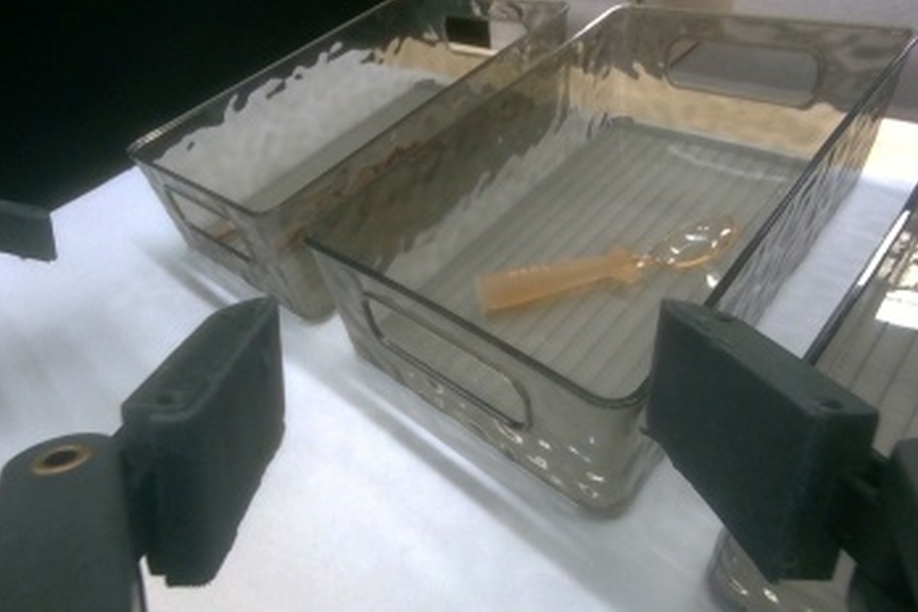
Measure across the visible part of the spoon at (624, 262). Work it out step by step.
Real span ~ 14.0 cm
Opposite edges: (482, 298), (737, 234)
Span in pixels = sqrt((737 - 482)**2 + (298 - 234)**2) = 263 px
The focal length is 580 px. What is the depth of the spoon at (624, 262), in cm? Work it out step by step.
Distance = focal length * real span / span in pixels = 580 * 14.0 / 263 = 30.9 cm
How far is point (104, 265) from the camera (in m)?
0.401
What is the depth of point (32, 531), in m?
0.051
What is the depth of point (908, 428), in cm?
21.4
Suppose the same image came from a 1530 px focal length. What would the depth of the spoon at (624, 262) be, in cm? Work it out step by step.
Distance = focal length * real span / span in pixels = 1530 * 14.0 / 263 = 81.4 cm
